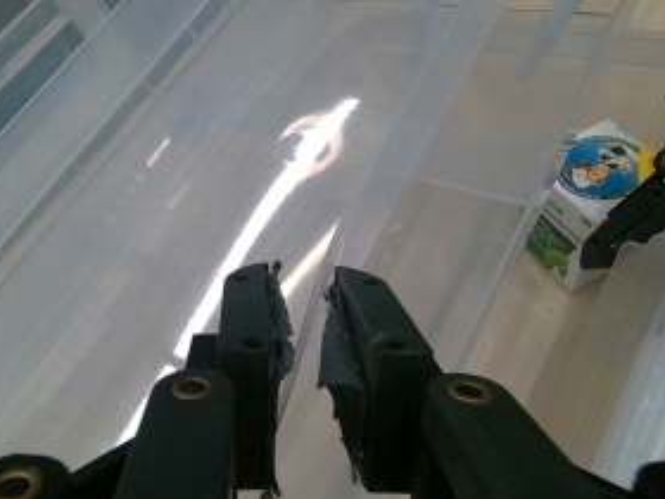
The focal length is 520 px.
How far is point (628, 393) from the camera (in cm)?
15.9
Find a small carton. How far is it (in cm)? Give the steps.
Pixel: (587, 203)
Opposite edges: (556, 276), (618, 126)
Size in the image = sqrt((618 - 556)^2 + (276 - 126)^2) = 162 px
Actual size ≈ 7.8 cm
Distance = focal length * actual size / size in the image = 520 * 7.8 / 162 = 25.0 cm
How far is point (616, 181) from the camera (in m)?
0.228
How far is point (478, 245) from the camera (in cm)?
30.9
